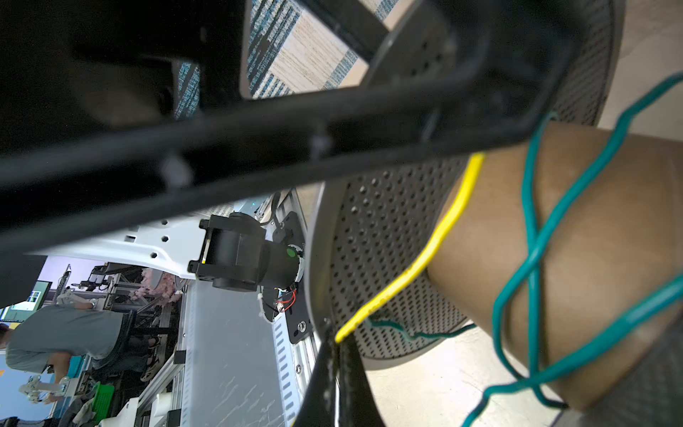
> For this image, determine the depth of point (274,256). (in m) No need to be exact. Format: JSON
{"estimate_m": 0.34}
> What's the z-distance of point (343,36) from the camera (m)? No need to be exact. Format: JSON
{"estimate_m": 0.07}
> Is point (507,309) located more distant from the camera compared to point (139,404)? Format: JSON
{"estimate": false}
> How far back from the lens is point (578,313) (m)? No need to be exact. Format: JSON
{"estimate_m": 0.06}
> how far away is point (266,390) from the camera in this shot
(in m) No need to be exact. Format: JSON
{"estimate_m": 0.36}
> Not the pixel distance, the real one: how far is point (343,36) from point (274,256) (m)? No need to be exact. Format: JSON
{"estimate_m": 0.31}
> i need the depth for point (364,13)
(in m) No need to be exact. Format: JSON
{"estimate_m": 0.07}
